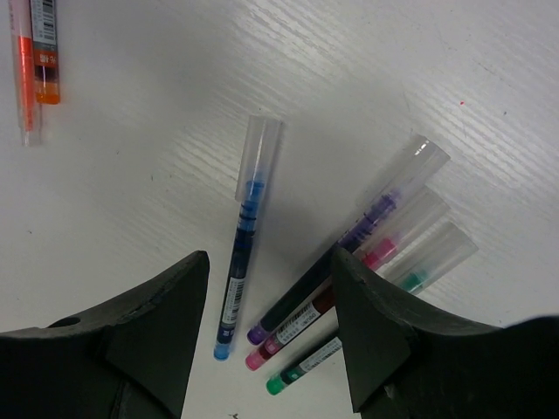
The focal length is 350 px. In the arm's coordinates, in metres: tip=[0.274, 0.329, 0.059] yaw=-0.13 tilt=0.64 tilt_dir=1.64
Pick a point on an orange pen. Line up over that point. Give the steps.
Orange pen: pixel (47, 17)
Spot straight below the gripper: (279, 235)
Offset right in the image: about -0.106 m
Offset up in the image: about 0.105 m
Image right, in the arm's axes = (cos(yaw), sin(yaw)) = (cos(-0.13), sin(-0.13)) = (0.992, -0.130)
Image up, in the arm's axes = (-sin(yaw), cos(yaw)) = (0.130, 0.992)
Move = offset right * image right + offset up * image up = -0.106 * (0.992, -0.130) + 0.105 * (0.130, 0.992) = (-0.092, 0.118) m
Goal = tip + move = (0.274, 0.329) + (-0.092, 0.118) = (0.182, 0.447) m
Length of the move = sqrt((-0.092)^2 + 0.118^2) = 0.150 m
Lined up already (within 0.02 m)? 0.150 >= 0.02, so no
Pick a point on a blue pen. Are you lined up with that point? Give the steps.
Blue pen: pixel (265, 130)
Spot straight below the gripper: (279, 235)
Offset right in the image: about -0.006 m
Offset up in the image: about 0.053 m
Image right, in the arm's axes = (cos(yaw), sin(yaw)) = (cos(-0.13), sin(-0.13)) = (0.992, -0.130)
Image up, in the arm's axes = (-sin(yaw), cos(yaw)) = (0.130, 0.992)
Move = offset right * image right + offset up * image up = -0.006 * (0.992, -0.130) + 0.053 * (0.130, 0.992) = (0.001, 0.053) m
Goal = tip + move = (0.274, 0.329) + (0.001, 0.053) = (0.275, 0.382) m
Length of the move = sqrt(0.001^2 + 0.053^2) = 0.053 m
Lined up (within 0.02 m)? 0.053 >= 0.02, so no
